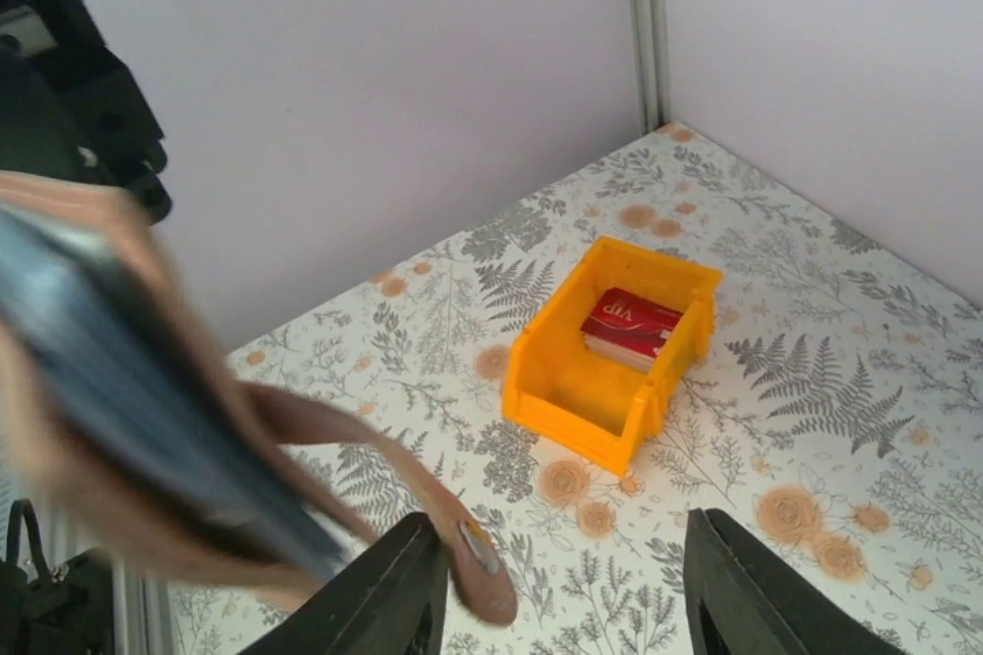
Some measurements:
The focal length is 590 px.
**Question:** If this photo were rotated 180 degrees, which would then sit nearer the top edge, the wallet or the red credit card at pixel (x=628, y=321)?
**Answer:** the wallet

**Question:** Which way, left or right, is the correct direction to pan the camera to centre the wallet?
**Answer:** left

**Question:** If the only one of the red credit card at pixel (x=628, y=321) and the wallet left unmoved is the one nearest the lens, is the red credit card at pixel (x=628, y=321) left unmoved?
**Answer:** no

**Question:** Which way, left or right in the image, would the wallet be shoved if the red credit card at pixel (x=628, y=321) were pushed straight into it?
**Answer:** left

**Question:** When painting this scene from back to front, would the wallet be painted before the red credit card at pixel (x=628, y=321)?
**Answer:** no

